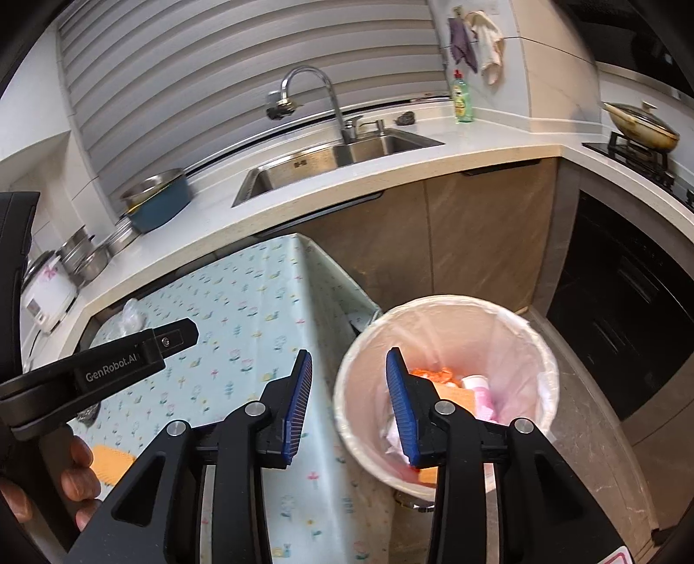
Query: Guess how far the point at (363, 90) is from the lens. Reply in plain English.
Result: Measured from the camera, the point at (363, 90) is 88.0 cm away.
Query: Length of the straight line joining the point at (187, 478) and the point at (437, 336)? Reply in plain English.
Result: The segment joining the point at (187, 478) and the point at (437, 336) has a length of 37.3 cm.
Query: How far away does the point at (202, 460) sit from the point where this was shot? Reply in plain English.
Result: The distance between the lens and the point at (202, 460) is 6.4 cm.
